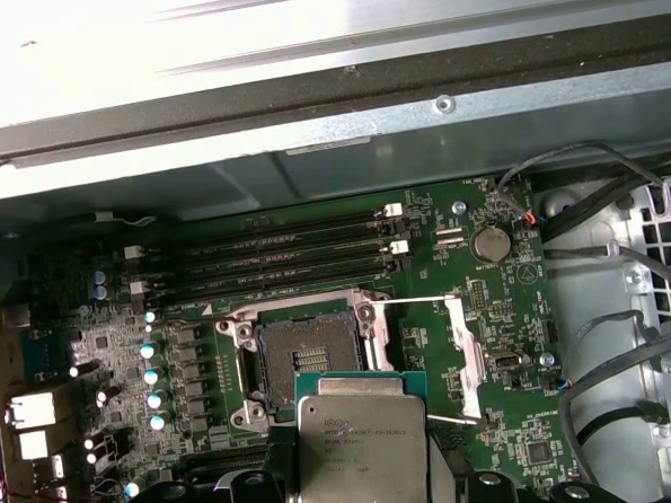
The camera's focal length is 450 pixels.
Depth comparison of the spot at <317, 177> and the spot at <58, 491>: the farther is the spot at <58, 491>.
The camera is separated from the spot at <32, 371> by 25 centimeters.
Comparing the spot at <105, 490> with the spot at <218, 183>, the nearer to the camera is the spot at <218, 183>.
The depth of the spot at <194, 0> is 29 centimeters.
The image puts the spot at <42, 353> at a depth of 26 centimeters.
Going straight from the spot at <105, 490> to the spot at <194, 0> covers 31 centimeters.
